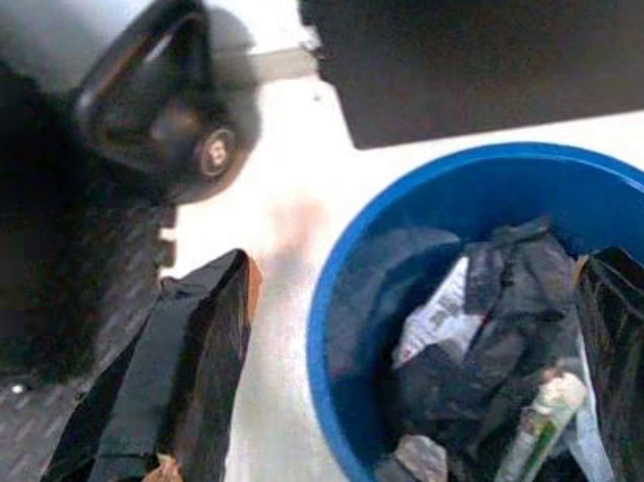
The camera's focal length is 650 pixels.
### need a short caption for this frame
A gripper with black-wrapped fingers hovers by a round container of crumpled material.

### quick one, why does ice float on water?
Ice is less dense than liquid water because its molecules spread out as they freeze.

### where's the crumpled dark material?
in the blue bin

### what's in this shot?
A wrist-camera view of two black-wrapped gripper fingers at a blue round bin holding crumpled dark and white material, with black objects on the pale surface around it.

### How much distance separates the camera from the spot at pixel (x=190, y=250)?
approximately 81.2 centimetres

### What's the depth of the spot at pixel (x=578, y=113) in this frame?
approximately 75.9 centimetres

